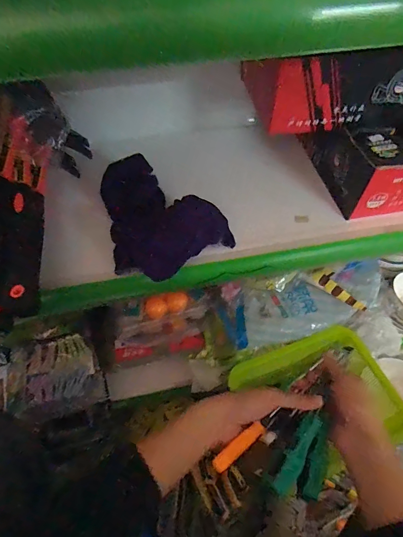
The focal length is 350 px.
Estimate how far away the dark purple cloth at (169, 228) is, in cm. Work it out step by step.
Edges: (110, 234), (232, 234)
Actual size ≈ 16.7 cm
Size in the image = 232 - 110 = 122 px
Distance = focal length * actual size / size in the image = 350 * 16.7 / 122 = 47.9 cm
